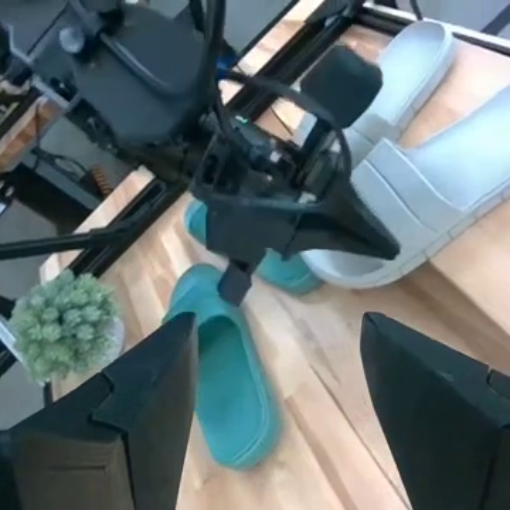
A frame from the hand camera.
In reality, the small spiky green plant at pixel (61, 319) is 126mm wide.
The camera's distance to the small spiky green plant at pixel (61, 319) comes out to 568mm.
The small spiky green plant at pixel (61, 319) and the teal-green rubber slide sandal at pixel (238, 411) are 258mm apart.
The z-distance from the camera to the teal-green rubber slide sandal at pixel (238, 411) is 457mm.
